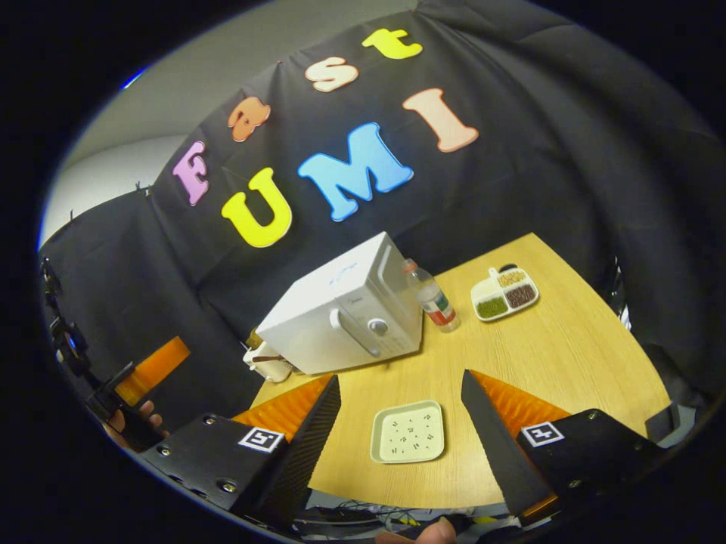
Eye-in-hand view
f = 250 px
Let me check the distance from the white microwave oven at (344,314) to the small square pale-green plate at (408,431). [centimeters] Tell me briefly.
Approximately 30.0 cm.

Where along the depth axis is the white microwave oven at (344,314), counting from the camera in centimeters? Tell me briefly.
Close to 50.2 cm.

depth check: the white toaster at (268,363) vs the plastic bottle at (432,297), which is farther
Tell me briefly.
The white toaster, it's more distant.

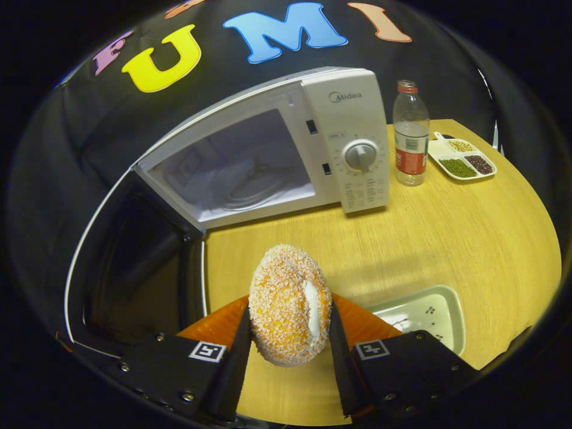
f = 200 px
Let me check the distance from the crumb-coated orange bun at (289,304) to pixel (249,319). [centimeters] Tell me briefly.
Approximately 3.2 cm.

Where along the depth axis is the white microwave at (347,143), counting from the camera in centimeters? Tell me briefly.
Close to 20.0 cm.

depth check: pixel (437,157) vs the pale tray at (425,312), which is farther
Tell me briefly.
Pixel (437,157), it's more distant.

